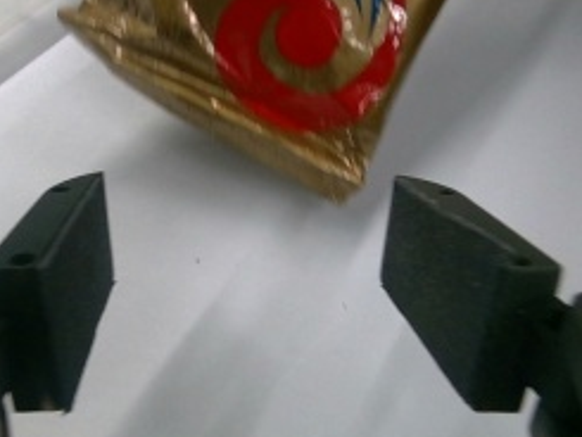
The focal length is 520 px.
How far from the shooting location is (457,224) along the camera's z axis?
0.089 meters

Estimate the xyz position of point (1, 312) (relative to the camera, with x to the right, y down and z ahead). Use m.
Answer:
(-0.042, 0.014, 0.069)

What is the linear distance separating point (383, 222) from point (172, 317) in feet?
0.233

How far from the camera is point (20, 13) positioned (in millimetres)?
207

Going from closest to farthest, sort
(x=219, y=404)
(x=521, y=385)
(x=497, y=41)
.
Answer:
(x=521, y=385), (x=219, y=404), (x=497, y=41)

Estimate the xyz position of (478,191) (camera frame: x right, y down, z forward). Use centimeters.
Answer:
(5.9, -0.9, 17.5)

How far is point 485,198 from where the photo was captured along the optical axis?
174 mm

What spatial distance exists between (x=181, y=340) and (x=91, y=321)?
0.164 feet

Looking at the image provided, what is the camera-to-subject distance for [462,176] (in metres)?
0.178

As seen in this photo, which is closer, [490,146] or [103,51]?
[103,51]

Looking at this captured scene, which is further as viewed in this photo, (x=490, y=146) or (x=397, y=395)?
(x=490, y=146)

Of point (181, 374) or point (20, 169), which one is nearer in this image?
point (181, 374)

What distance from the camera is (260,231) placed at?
160 mm

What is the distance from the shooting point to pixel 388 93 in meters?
0.141

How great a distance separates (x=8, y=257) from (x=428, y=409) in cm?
10.7

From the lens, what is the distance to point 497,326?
0.267 feet

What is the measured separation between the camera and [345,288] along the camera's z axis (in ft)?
0.496

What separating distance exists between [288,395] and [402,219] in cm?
5.8

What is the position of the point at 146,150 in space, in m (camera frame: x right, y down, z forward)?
(-0.051, -0.024, 0.175)

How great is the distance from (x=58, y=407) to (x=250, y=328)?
0.232 feet

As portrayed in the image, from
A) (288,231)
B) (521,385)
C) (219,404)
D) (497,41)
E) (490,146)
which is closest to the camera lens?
(521,385)

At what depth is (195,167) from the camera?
172mm

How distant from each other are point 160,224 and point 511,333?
0.107 metres
